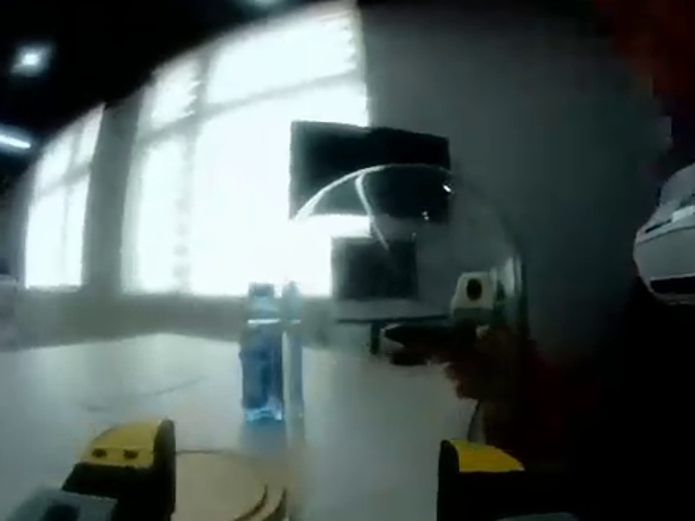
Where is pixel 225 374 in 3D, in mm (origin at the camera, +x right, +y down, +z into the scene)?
(-284, 266, 715)

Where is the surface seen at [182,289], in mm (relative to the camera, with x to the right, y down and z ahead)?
(-1015, 164, 1891)

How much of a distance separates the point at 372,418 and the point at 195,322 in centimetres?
166.7

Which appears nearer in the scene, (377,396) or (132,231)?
(377,396)

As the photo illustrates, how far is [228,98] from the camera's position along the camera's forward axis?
1942mm

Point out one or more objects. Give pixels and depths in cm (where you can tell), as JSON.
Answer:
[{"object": "clear dome cover", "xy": [412, 292]}, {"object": "blue Mizone bottle", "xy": [262, 374], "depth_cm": 45.2}]

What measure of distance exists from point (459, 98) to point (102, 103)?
3.361 meters

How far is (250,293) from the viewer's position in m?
0.476

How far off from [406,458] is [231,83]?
2318 millimetres

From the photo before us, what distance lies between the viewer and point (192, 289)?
186.9 cm

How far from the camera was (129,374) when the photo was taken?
0.609 meters

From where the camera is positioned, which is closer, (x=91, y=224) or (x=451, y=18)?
(x=451, y=18)

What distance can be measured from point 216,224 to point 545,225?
5.648 feet

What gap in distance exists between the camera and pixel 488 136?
1.352m

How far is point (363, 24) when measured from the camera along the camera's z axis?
65.09 inches

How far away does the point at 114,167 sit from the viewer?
7.527 feet

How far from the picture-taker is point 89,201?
93.21 inches
